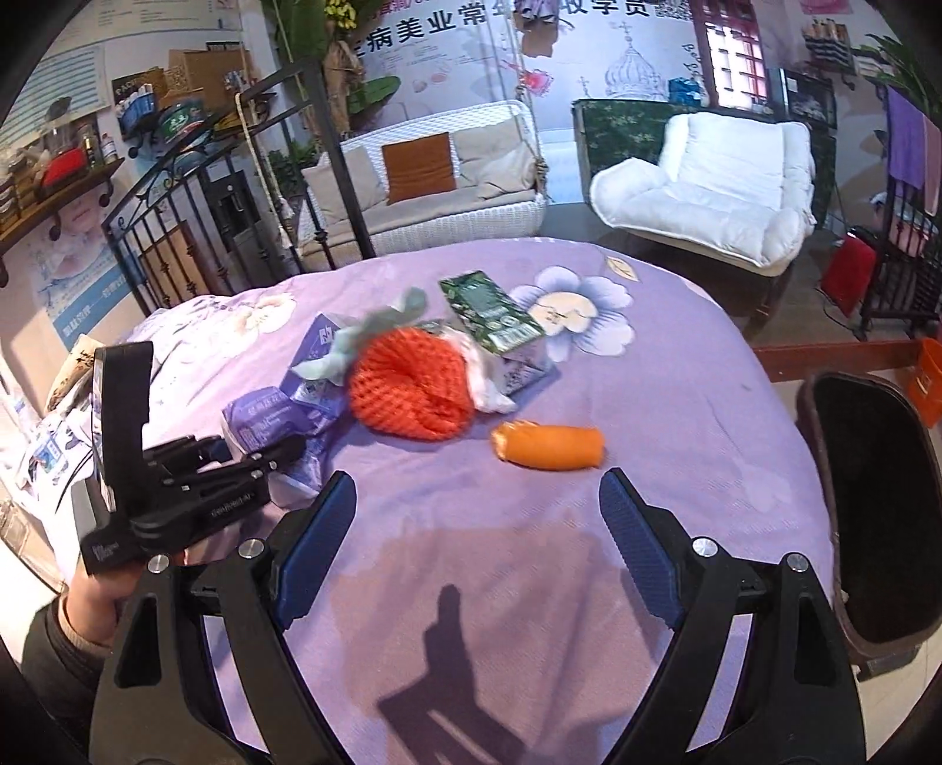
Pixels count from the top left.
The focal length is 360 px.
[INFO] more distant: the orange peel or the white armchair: white armchair
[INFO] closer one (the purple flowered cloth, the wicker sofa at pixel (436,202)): purple flowered cloth
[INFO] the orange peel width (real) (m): 0.029
